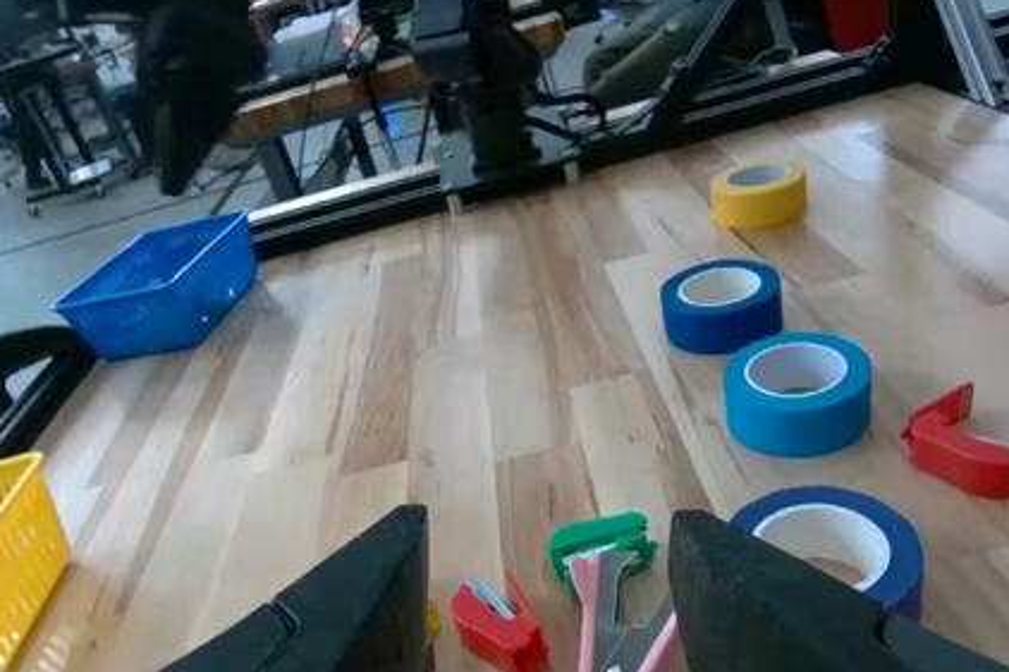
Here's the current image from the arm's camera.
Question: Would you mind estimating how wide the yellow tape seen at 756,190 is?
Answer: ~5.9 centimeters

Question: For the blue tape roll seen at 826,522 and the yellow tape seen at 756,190, whose distance to the camera is larger?
Answer: the yellow tape

Question: How far apart are the blue tape roll seen at 826,522 and the yellow tape seen at 756,190 in real space, point to point?
Answer: ~31.2 centimeters

